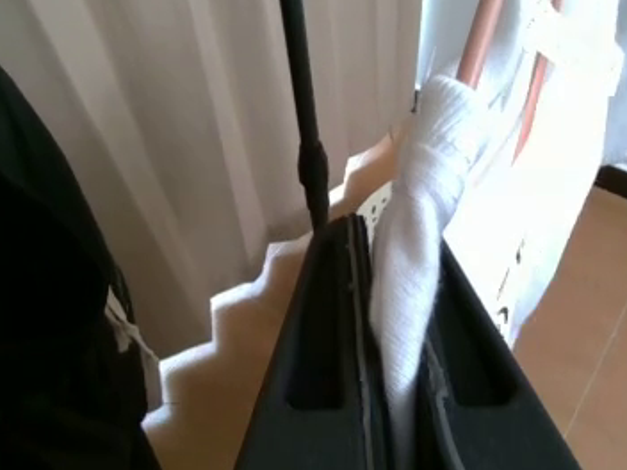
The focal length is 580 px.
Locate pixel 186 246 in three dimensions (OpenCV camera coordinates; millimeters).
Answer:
(-240, 22, 1109)

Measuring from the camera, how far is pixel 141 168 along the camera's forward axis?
0.912 metres

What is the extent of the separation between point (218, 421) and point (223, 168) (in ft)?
1.811

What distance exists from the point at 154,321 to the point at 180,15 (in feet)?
2.029

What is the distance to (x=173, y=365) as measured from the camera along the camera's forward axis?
1.324m

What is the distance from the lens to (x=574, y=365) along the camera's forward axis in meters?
1.230

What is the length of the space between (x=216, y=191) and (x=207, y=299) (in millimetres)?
302

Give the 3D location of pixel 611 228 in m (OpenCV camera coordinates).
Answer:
(0.771, -0.016, 1.453)

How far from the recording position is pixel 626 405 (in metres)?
1.159

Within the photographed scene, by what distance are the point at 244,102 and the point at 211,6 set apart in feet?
0.659

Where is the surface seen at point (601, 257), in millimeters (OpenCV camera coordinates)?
(718, 55, 1402)

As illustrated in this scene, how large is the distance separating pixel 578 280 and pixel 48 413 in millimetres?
1313

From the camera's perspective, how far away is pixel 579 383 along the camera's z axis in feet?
3.942

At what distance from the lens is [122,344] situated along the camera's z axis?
1.581ft

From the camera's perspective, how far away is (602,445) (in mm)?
1114

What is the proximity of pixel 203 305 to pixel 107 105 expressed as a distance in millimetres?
586

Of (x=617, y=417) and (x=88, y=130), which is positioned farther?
(x=617, y=417)

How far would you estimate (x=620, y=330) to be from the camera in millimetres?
1271

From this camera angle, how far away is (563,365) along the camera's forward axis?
1233mm
